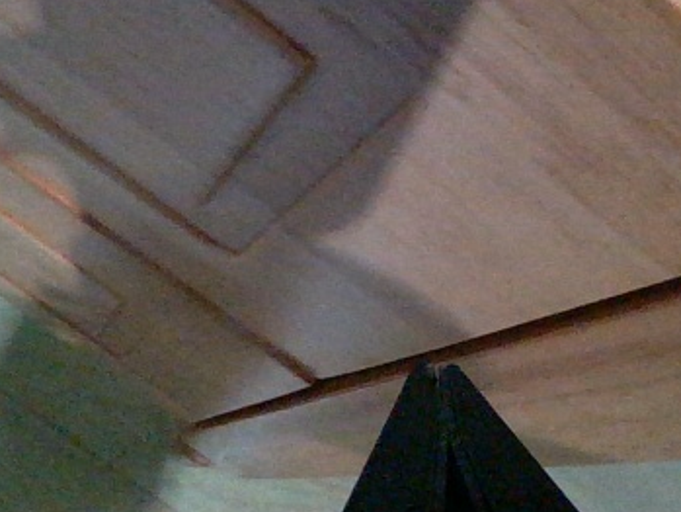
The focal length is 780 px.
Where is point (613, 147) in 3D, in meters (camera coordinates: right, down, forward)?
(0.031, -0.012, 0.086)

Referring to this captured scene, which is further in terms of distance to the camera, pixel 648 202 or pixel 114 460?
pixel 114 460

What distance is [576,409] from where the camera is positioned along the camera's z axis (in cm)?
14.6

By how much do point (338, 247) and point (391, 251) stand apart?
0.040 ft

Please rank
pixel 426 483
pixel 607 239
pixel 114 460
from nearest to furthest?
pixel 426 483 → pixel 607 239 → pixel 114 460

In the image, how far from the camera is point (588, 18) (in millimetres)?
74

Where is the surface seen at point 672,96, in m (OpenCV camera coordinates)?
(0.034, -0.016, 0.077)

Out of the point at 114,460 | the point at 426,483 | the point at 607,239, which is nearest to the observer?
the point at 426,483

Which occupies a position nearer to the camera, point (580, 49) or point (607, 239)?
point (580, 49)

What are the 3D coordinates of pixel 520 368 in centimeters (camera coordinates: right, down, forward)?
(3.3, 2.1, 14.3)

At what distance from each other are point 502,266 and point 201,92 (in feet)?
0.177

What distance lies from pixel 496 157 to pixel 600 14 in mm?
27

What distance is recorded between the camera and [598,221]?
9.8 centimetres

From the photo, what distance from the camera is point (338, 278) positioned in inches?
5.95

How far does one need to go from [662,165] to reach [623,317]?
3.5cm

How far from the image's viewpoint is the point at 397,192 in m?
0.117

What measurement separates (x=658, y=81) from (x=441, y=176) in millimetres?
37

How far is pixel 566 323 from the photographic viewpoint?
0.407 ft

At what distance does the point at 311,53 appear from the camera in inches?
3.97

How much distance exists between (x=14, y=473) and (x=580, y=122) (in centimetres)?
53.0

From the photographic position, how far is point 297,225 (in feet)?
0.465

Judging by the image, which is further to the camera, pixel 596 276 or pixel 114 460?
pixel 114 460

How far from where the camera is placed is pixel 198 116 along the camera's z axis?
12.8 cm
